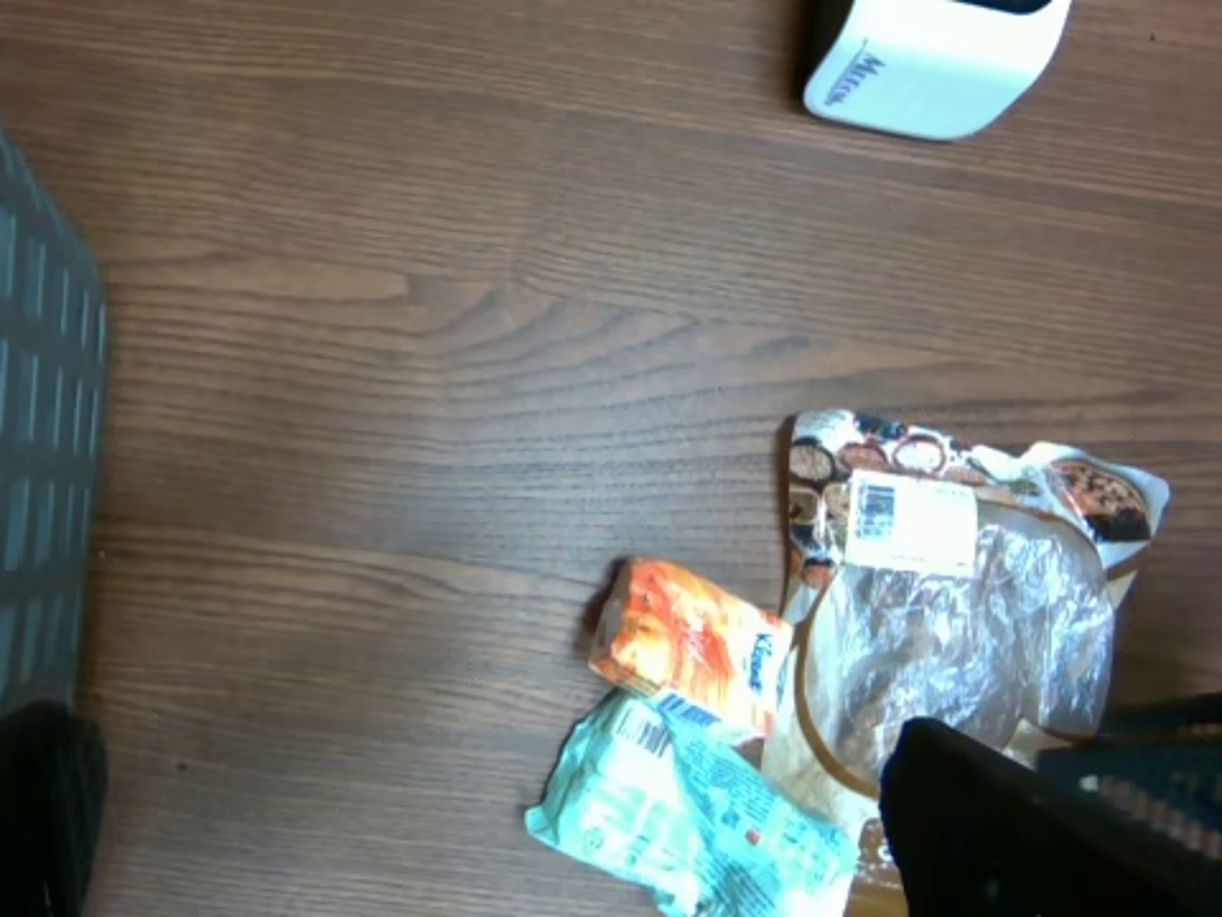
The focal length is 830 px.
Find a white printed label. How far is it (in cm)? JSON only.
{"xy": [910, 533], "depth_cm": 34.1}
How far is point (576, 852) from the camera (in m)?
0.336
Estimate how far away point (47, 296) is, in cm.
26.3
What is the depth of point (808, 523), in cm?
35.7
